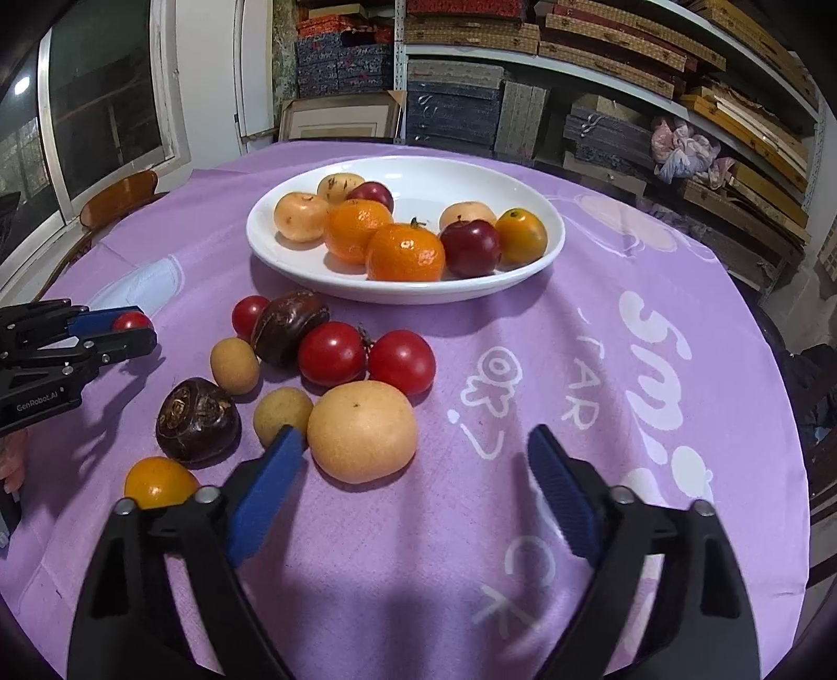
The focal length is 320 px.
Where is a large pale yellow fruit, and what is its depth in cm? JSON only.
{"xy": [363, 431], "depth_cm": 11.0}
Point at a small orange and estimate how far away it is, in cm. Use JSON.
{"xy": [158, 480], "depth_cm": 8.4}
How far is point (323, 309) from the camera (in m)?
0.15
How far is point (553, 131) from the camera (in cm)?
101.5
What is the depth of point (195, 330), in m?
0.18
